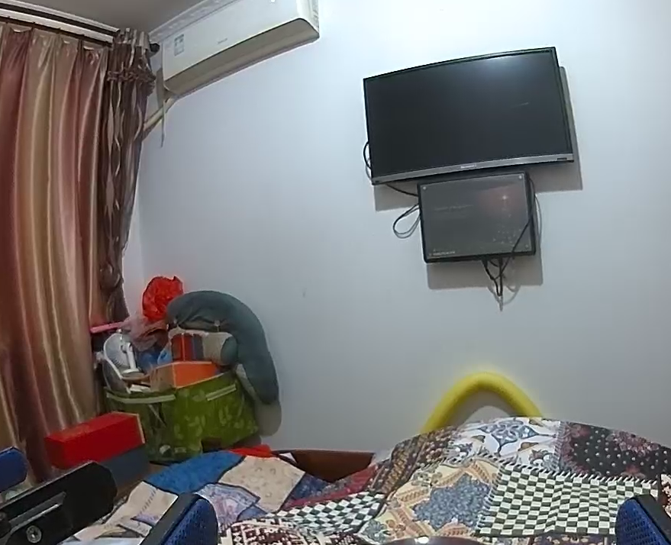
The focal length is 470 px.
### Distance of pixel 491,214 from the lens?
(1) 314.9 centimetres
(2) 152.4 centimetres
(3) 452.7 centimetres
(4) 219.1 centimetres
2

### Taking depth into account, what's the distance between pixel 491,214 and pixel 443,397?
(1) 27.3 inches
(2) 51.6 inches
1

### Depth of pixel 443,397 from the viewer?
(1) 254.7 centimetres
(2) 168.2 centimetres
2

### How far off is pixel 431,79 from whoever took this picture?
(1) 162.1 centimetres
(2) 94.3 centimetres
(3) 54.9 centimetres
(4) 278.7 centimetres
1

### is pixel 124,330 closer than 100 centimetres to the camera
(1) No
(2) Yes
1

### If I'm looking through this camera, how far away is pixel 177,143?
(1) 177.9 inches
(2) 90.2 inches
2

